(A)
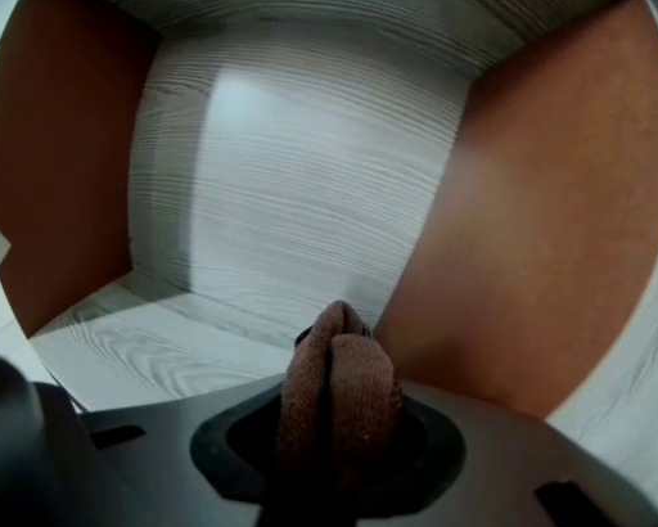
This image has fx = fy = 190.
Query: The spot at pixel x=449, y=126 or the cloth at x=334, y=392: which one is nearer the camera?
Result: cloth at x=334, y=392
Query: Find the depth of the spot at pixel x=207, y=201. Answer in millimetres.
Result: 138
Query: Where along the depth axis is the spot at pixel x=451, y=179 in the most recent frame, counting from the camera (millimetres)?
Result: 118
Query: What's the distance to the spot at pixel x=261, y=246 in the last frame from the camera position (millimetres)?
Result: 148
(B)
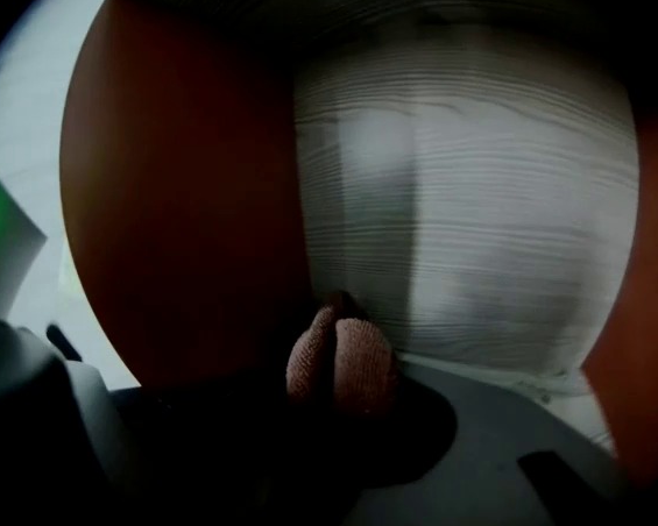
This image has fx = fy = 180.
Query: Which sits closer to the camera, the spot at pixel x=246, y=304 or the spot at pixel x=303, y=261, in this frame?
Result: spot at pixel x=246, y=304
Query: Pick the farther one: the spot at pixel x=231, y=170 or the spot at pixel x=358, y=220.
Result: spot at pixel x=358, y=220
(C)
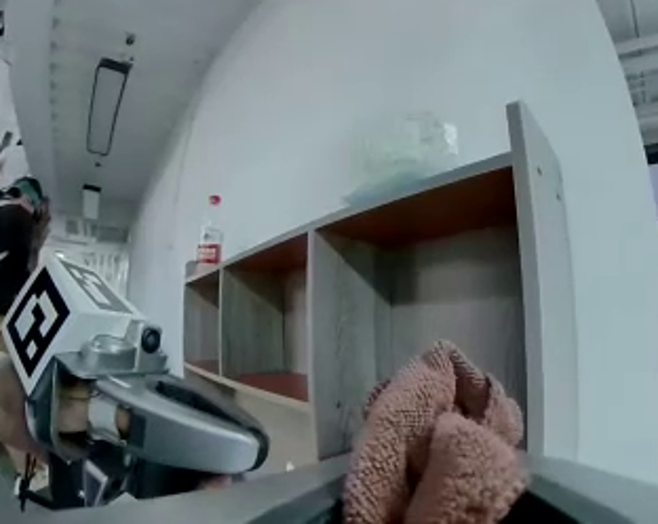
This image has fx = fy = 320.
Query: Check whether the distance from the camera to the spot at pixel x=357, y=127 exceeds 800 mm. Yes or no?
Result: No.
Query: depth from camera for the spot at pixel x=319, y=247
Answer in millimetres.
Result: 396
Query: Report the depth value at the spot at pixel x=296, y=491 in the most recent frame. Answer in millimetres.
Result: 76
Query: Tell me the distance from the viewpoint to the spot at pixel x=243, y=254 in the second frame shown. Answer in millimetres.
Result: 98
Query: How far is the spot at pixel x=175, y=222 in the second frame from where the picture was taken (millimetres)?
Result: 64
